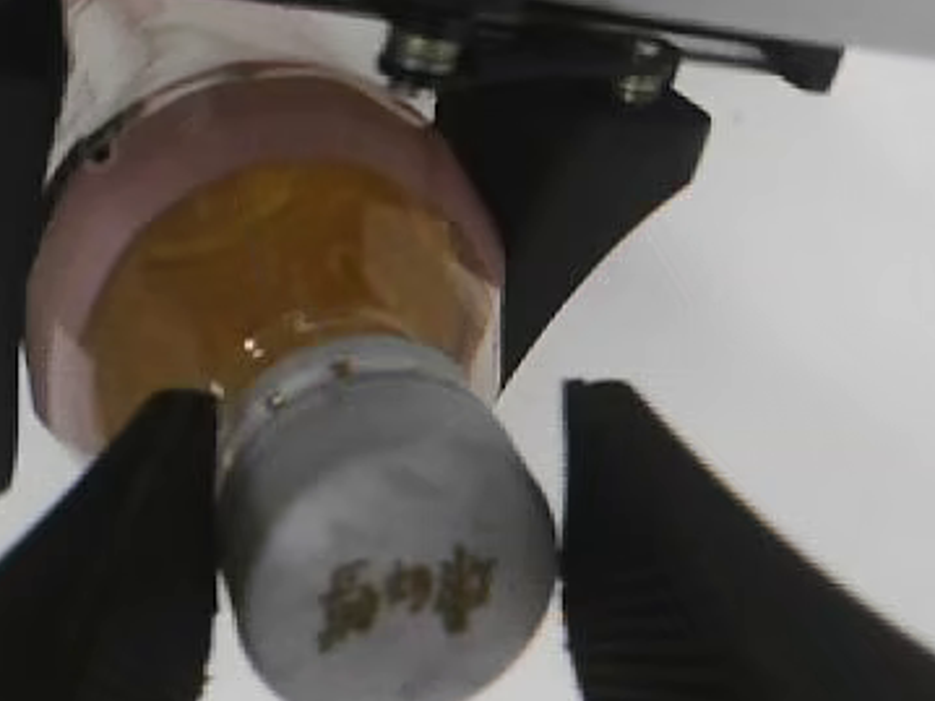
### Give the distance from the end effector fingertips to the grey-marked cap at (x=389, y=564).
Distance is 0.019 m.

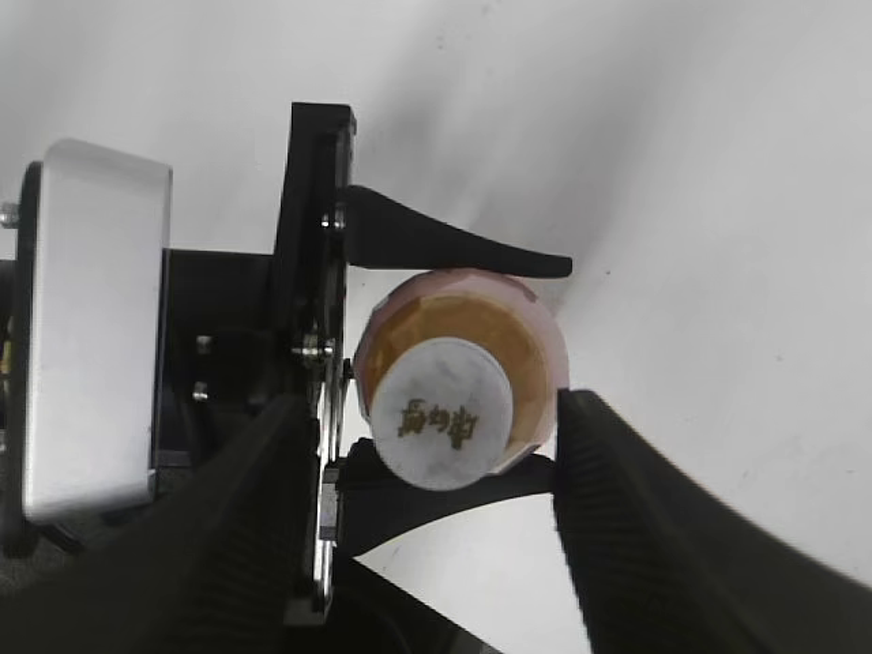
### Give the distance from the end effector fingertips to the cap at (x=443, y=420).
Distance is 0.012 m.

